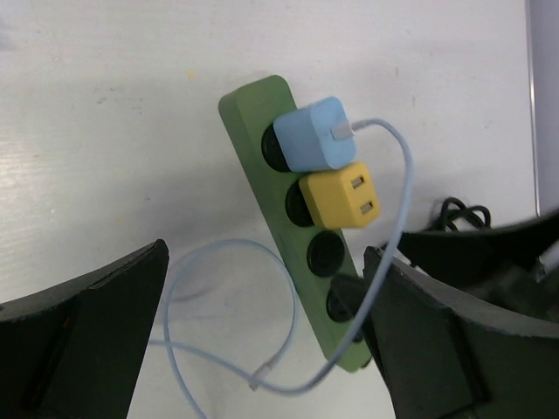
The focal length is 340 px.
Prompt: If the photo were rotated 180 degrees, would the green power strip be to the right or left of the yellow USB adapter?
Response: right

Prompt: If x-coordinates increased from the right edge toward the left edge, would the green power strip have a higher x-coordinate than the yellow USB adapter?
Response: yes

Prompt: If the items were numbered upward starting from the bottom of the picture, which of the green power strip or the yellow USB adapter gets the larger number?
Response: the green power strip

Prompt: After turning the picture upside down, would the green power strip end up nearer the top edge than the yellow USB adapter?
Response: no

